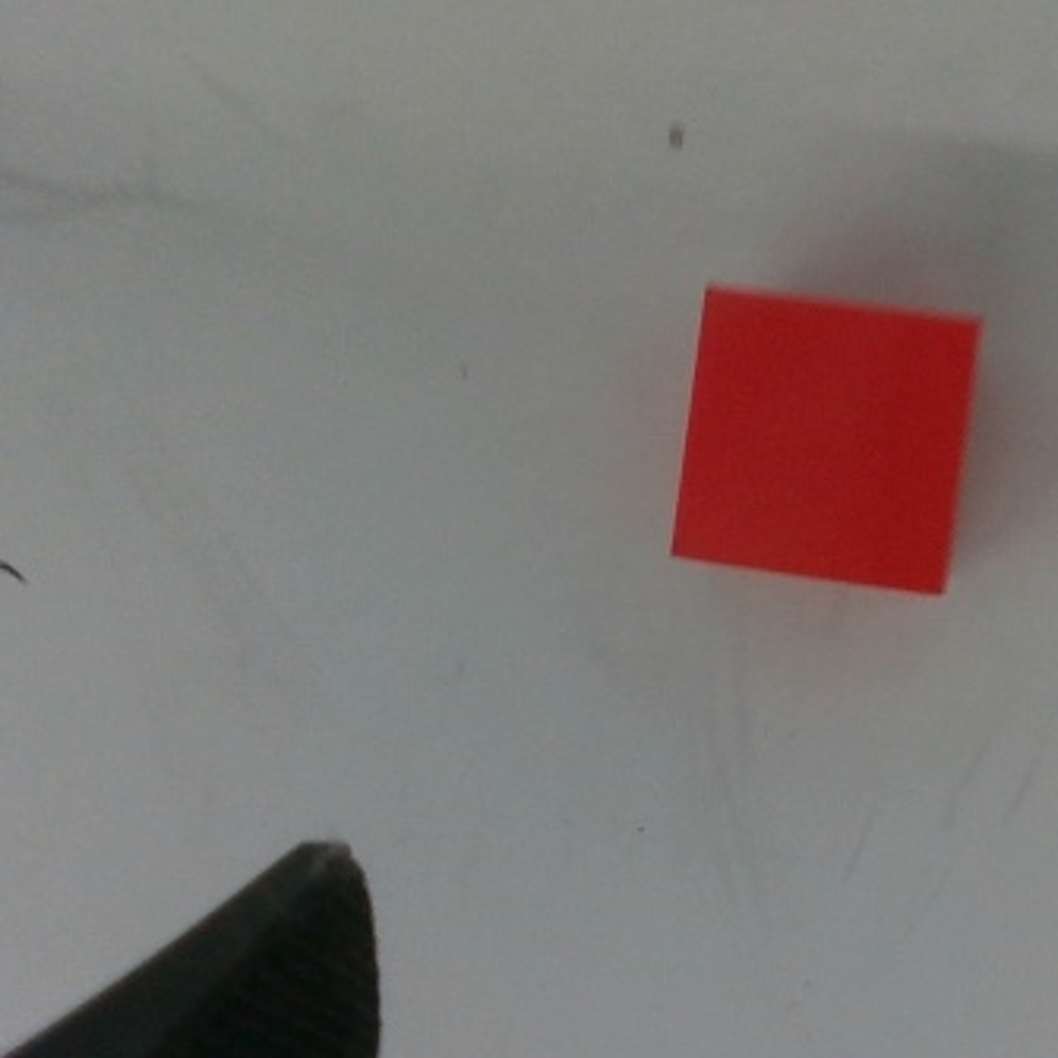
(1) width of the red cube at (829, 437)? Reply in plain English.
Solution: A grasp on the red cube at (829, 437) requires a jaw opening of about 0.049 m.
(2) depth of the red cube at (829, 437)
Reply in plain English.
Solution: The red cube at (829, 437) sits 0.249 m from the camera.
